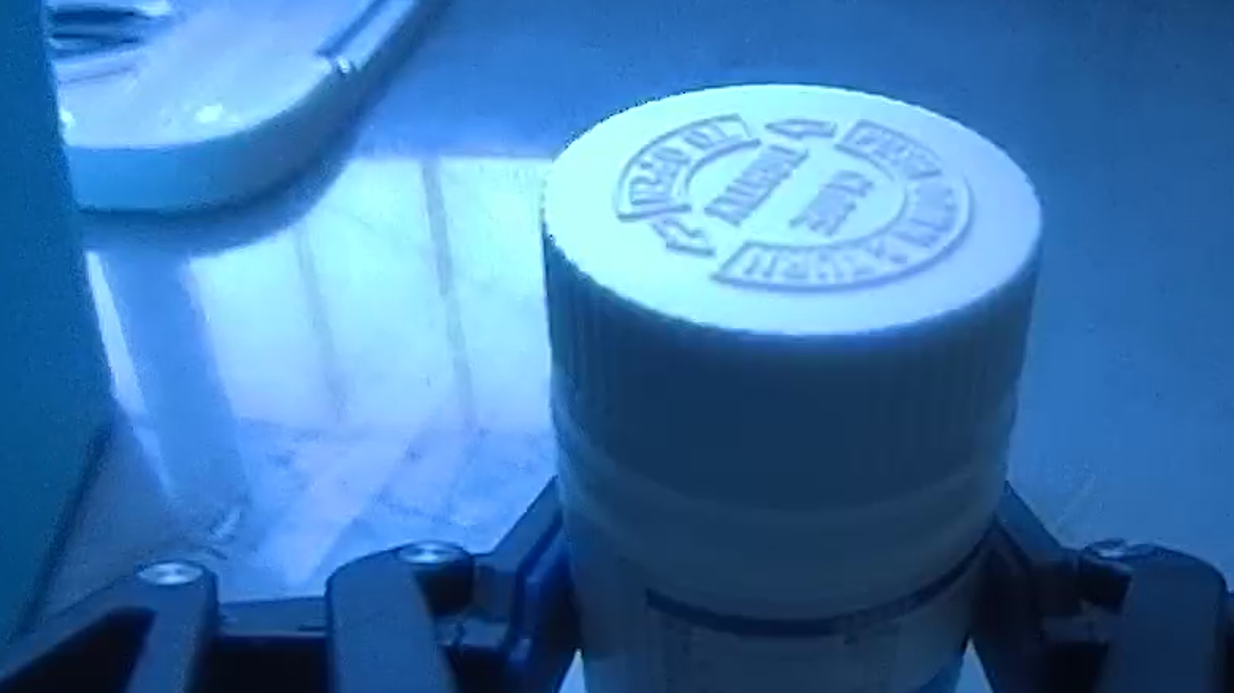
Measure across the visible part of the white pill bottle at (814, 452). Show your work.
Physical size ≈ 3.7 cm
Endpoints: (559, 452), (1006, 452)
Size in pixels = 1006 − 559 = 447 px
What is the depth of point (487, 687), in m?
0.09
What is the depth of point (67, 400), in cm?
21.7
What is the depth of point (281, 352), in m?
0.28
